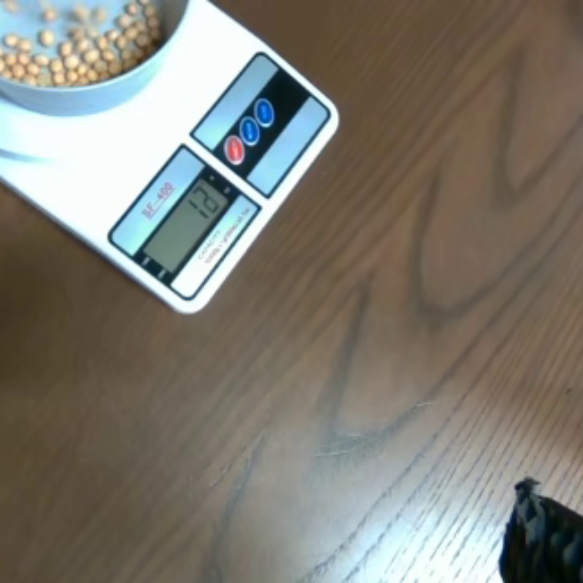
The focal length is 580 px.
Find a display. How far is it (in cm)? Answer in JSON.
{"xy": [195, 213], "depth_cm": 31.2}
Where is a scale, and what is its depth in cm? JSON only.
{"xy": [163, 176], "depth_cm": 30.9}
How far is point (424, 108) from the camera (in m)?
0.365
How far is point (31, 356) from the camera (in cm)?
30.5
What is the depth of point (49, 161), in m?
0.296
